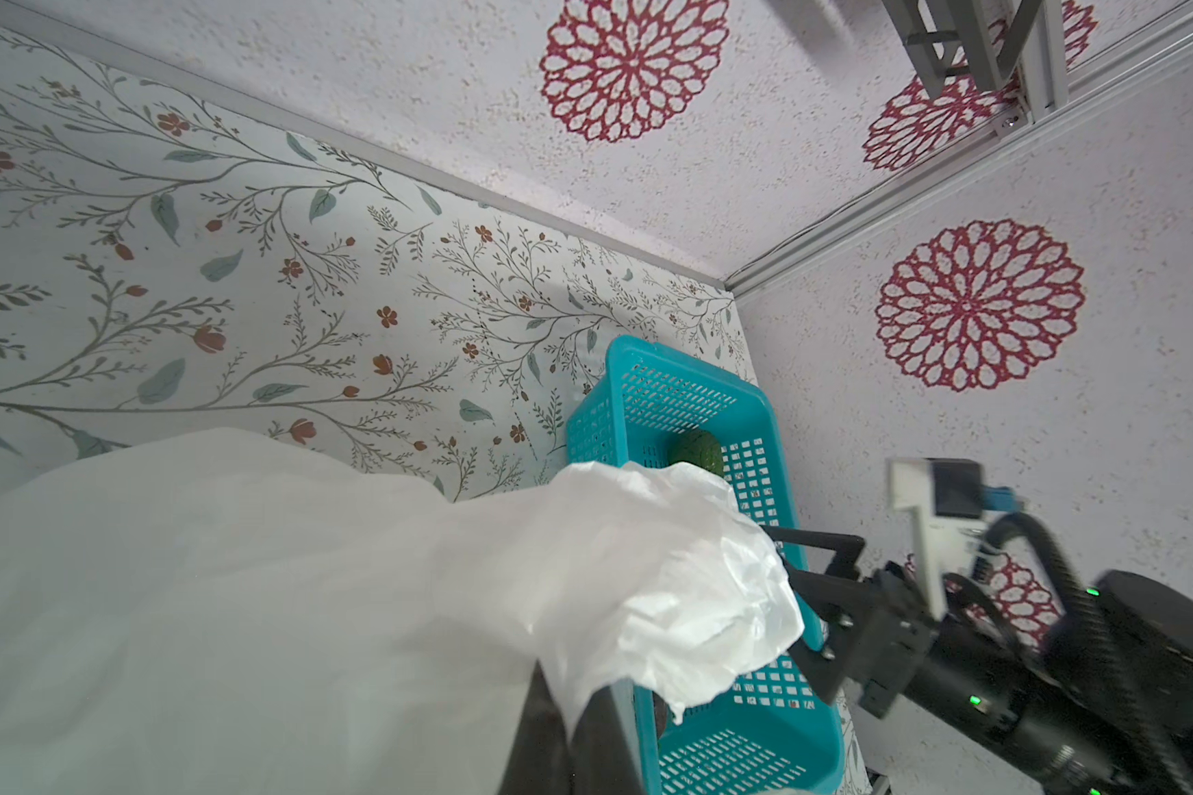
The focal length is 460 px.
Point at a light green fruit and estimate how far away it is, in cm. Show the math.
Position in the image: (696, 449)
Edges: (672, 443), (722, 456)
Size in pixels = sqrt((722 - 672)**2 + (456 - 443)**2) = 52 px
Physical size ~ 6.1 cm
Distance from the camera = focal length * physical size / size in pixels = 460 * 6.1 / 52 = 54.0 cm
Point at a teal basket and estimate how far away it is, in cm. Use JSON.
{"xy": [764, 740], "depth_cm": 41.0}
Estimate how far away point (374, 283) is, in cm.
36.4
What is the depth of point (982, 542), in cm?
25.8
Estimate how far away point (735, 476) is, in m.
0.549
